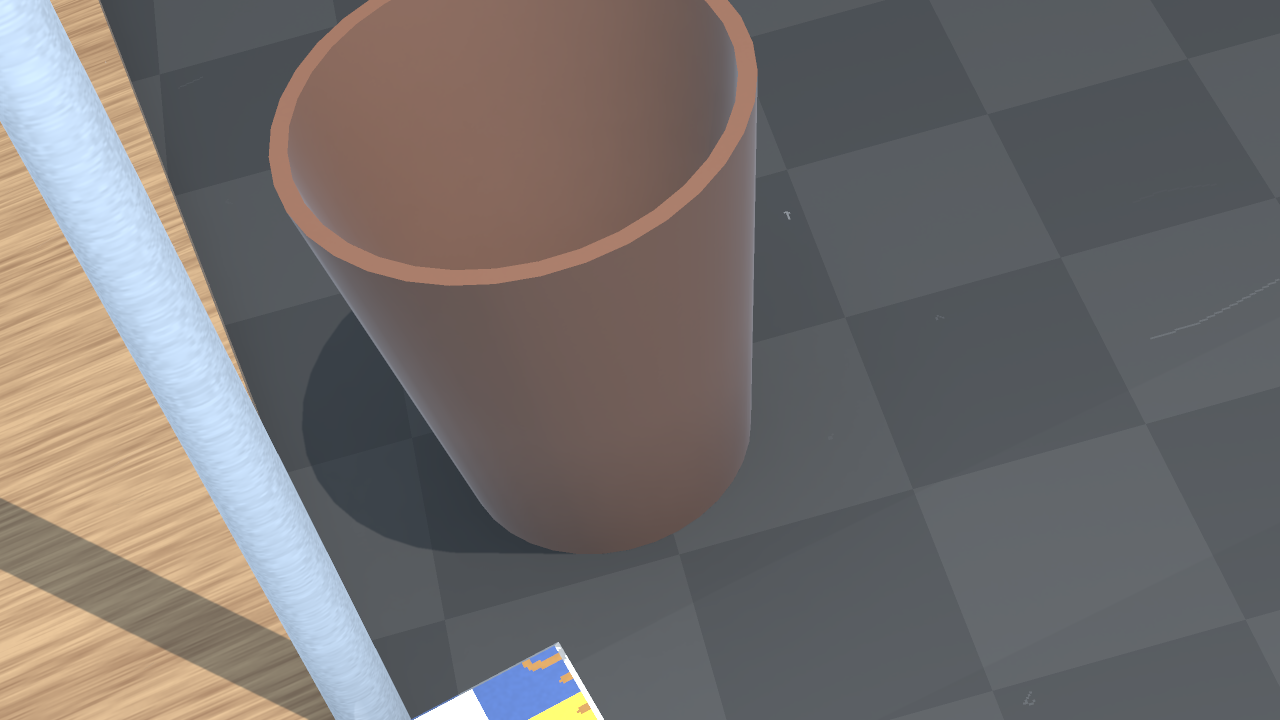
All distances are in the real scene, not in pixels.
Determine the distance from pixel column 585, row 436 to pixel column 552, row 614.
43mm
Estimate how far from the lens the cup @ column 530, row 168 is.
357mm
How far does pixel column 515, row 274 lie from the point of view of this shot?
282mm
Tell me how far into the scene pixel column 372, row 205 sits, measured from the camera.
336mm
